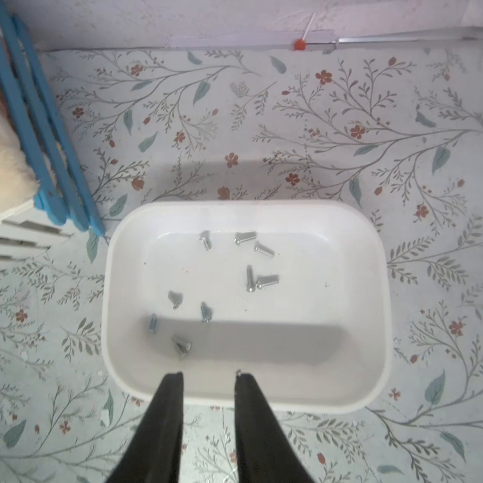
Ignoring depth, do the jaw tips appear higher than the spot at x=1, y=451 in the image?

yes

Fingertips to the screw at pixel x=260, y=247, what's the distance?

21.8 centimetres

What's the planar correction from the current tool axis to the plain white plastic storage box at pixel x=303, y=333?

right by 10.0 centimetres and down by 12.4 centimetres

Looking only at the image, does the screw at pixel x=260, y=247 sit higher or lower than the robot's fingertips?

higher

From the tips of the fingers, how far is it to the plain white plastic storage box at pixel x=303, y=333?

22.0 centimetres

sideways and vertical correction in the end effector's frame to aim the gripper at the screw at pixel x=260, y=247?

right by 5.7 centimetres and down by 5.7 centimetres

